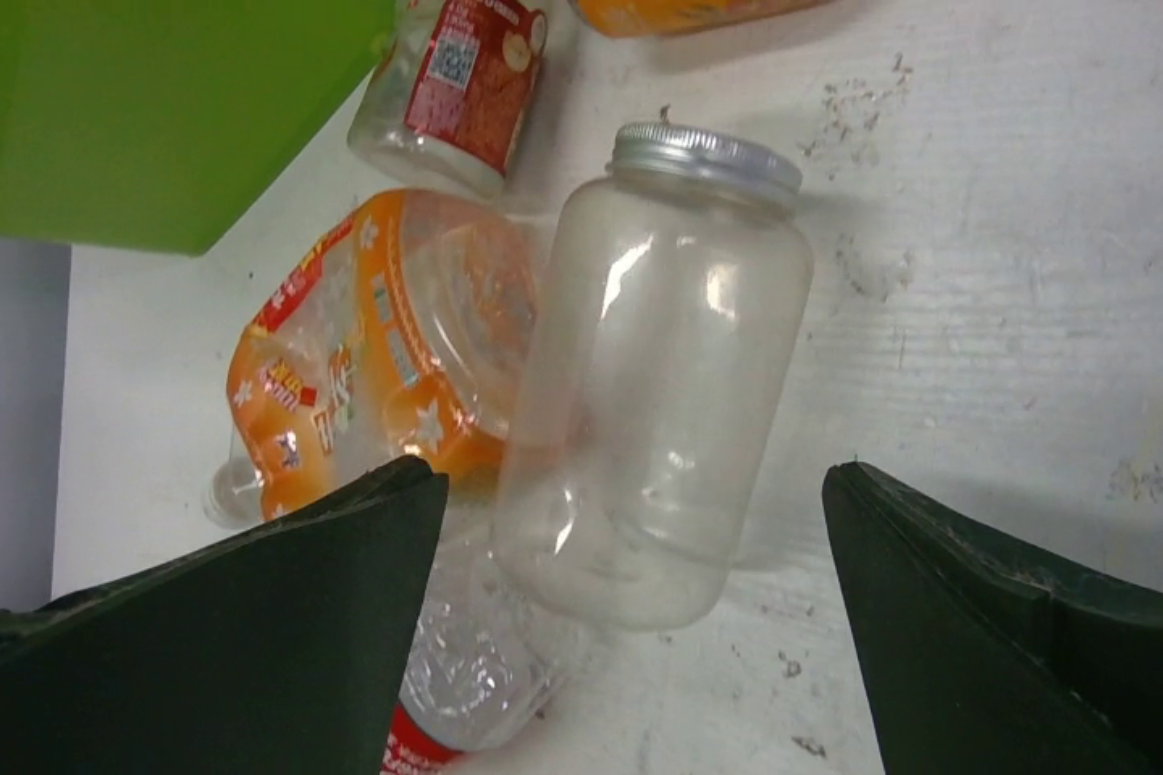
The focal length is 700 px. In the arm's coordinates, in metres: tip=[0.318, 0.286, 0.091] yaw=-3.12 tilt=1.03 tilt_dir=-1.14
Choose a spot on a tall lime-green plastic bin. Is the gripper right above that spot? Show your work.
Tall lime-green plastic bin: pixel (149, 104)
Where the gripper would land: (738, 457)
Gap right in the image ≈ -0.260 m
Gap up in the image ≈ 0.145 m
Image right, in the arm's axes = (cos(yaw), sin(yaw)) = (cos(-3.12), sin(-3.12)) = (-1.000, -0.022)
Image up, in the arm's axes = (-sin(yaw), cos(yaw)) = (0.022, -1.000)
Move = gap right × image right + gap up × image up = -0.260 × (-1.000, -0.022) + 0.145 × (0.022, -1.000) = (0.263, -0.139) m
New position = tip + move = (0.318, 0.286) + (0.263, -0.139) = (0.581, 0.147) m
Distance to move = √(0.263² + (-0.139)²) = 0.297 m
Lined up (within 0.02 m)? 0.297 ≥ 0.02, so no
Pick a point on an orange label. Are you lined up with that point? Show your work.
Orange label: pixel (477, 73)
Where the gripper would land: (738, 457)
Gap right in the image ≈ -0.088 m
Gap up in the image ≈ 0.125 m
Image right, in the arm's axes = (cos(yaw), sin(yaw)) = (cos(-3.12), sin(-3.12)) = (-1.000, -0.022)
Image up, in the arm's axes = (-sin(yaw), cos(yaw)) = (0.022, -1.000)
Move = gap right × image right + gap up × image up = -0.088 × (-1.000, -0.022) + 0.125 × (0.022, -1.000) = (0.091, -0.123) m
New position = tip + move = (0.318, 0.286) + (0.091, -0.123) = (0.409, 0.163) m
Distance to move = √(0.091² + (-0.123)²) = 0.153 m
Lined up (within 0.02 m)? 0.153 ≥ 0.02, so no
